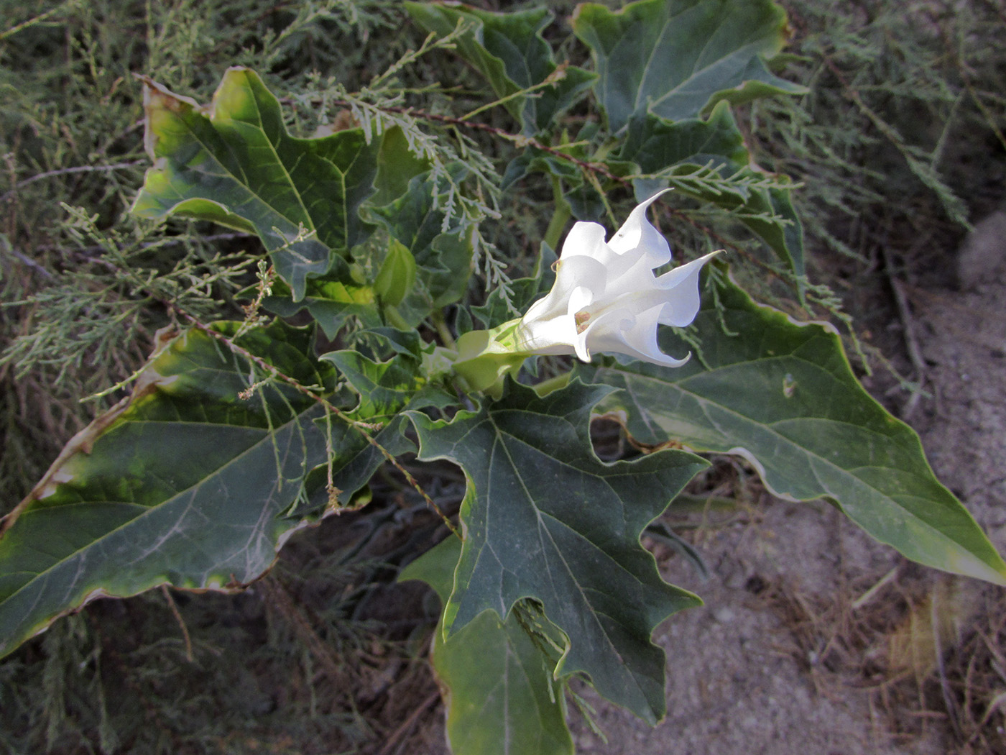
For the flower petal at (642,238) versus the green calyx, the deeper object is the green calyx.
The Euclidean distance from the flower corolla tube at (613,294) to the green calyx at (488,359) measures 1.8 inches.
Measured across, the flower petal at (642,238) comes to 0.6 inches.
